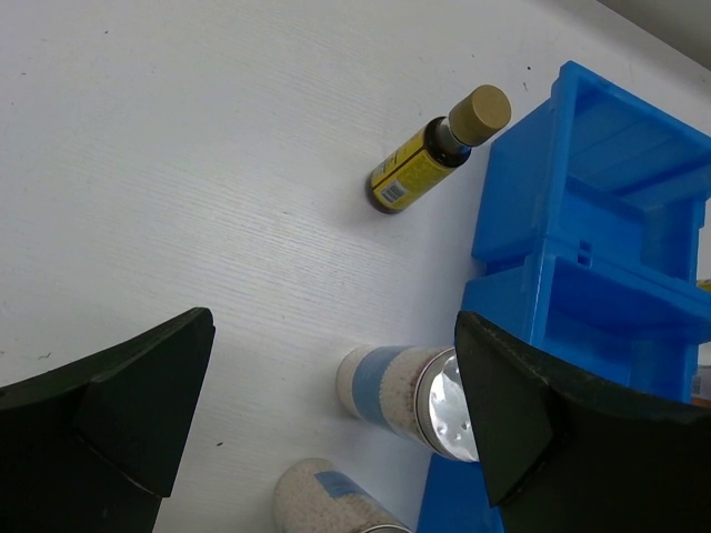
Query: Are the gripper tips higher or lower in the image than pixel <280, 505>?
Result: The gripper tips are higher in the image.
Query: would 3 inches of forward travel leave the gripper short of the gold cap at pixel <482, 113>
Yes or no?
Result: Yes
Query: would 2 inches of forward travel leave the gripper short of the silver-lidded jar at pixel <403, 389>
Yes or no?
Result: No
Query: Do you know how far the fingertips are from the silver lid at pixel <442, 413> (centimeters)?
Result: 9.8 centimeters away.
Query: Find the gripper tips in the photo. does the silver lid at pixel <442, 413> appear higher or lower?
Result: In the photo, the silver lid at pixel <442, 413> appears lower than the gripper tips.
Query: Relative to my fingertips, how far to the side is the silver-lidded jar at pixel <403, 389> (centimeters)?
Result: My estimate is 3.6 centimeters right.
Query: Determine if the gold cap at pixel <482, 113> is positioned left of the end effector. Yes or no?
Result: No
